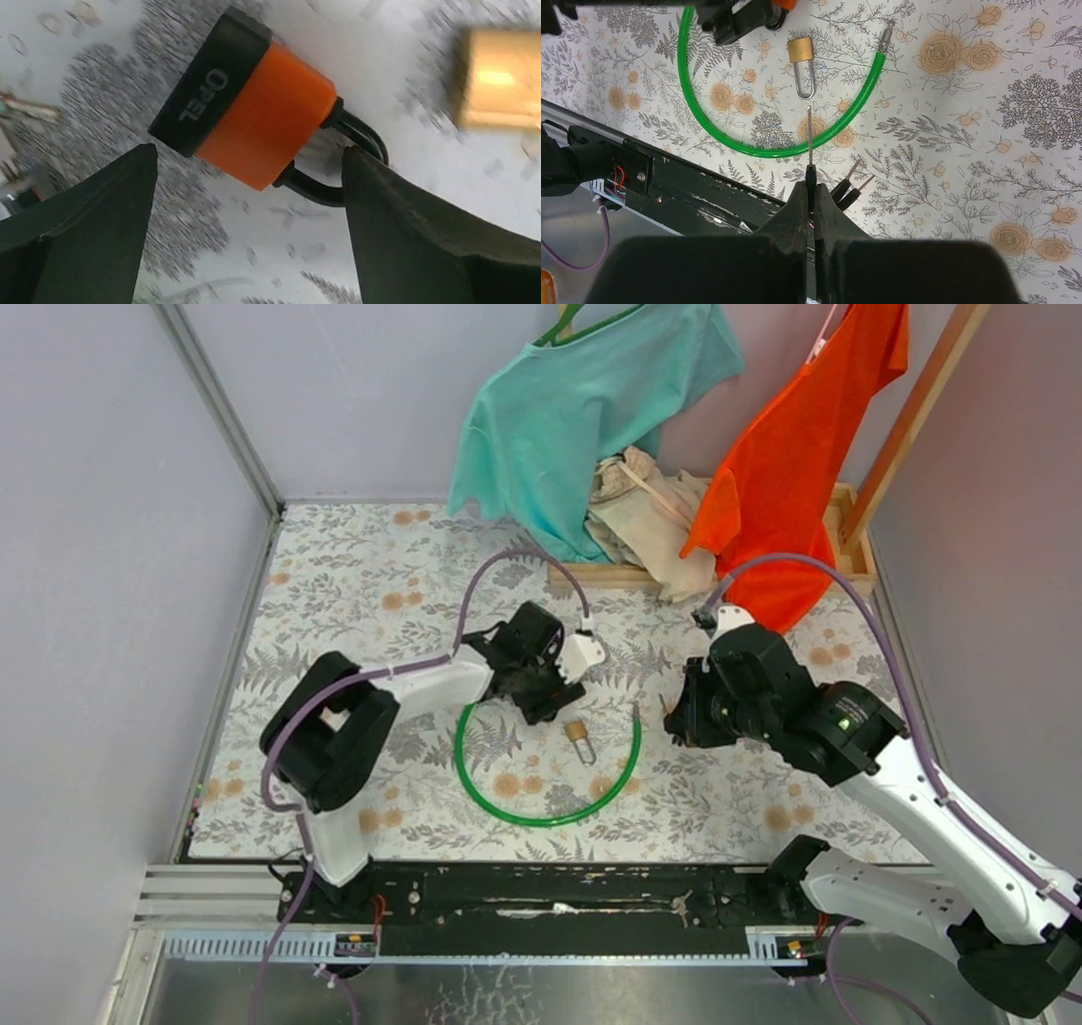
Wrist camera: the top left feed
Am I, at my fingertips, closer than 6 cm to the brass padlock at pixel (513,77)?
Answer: No
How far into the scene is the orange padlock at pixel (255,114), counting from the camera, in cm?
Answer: Around 13.3 cm
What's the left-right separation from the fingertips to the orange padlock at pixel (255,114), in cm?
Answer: 0.2 cm to the right
